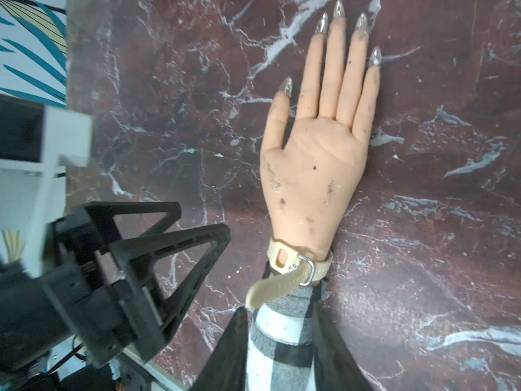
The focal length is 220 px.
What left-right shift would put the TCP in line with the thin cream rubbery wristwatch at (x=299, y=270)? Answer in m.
0.014 m to the right
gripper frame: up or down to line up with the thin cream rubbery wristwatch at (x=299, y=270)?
down
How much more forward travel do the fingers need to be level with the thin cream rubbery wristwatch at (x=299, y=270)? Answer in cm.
5.2 cm
